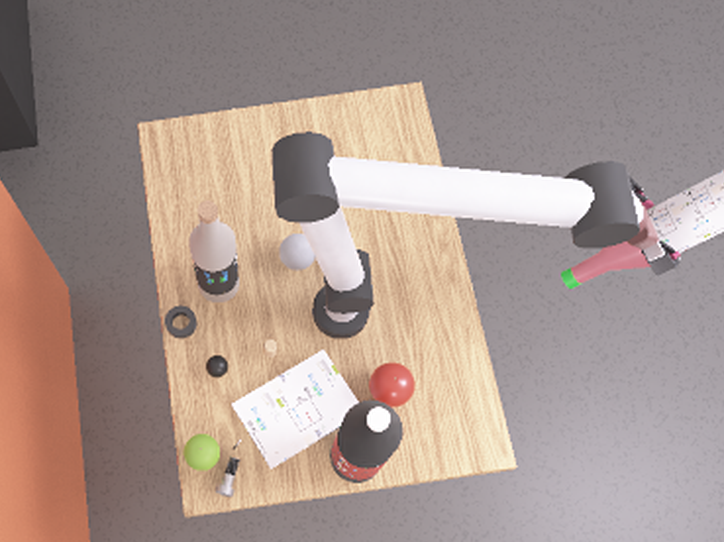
Q1. Depth to the bottle @ (365,440), please.
A) 3.8 ft
B) 1.2 ft
C) 1.8 ft
D) 2.6 ft
A1. A)

Q2. what's the real distance the ball @ (297,252) to the bottle @ (365,440)
A) 1.4 ft
B) 0.5 ft
C) 0.3 ft
D) 0.9 ft
A2. A)

Q3. Where along the depth axis is point (134,262), counting from the camera?
A) 28.2 ft
B) 14.8 ft
C) 53.8 ft
D) 7.8 ft
A3. D)

